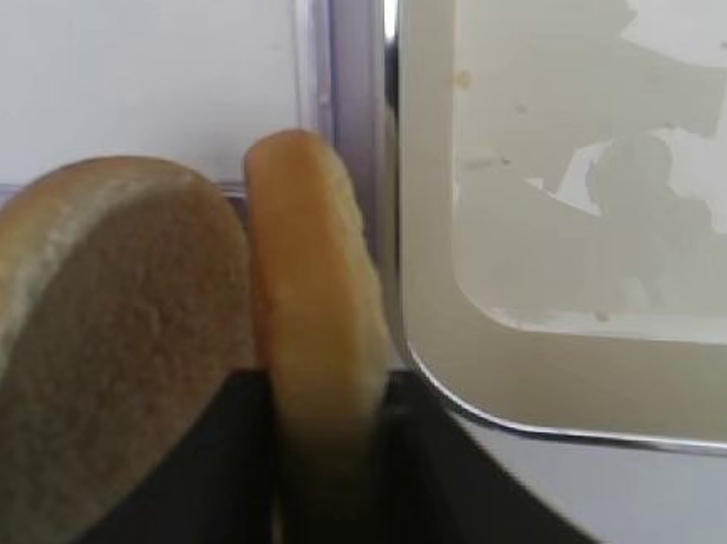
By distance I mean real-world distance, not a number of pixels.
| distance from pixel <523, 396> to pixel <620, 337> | 3 cm. |
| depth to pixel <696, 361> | 18 cm. |
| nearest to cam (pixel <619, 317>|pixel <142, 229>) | Pixel <142, 229>. |
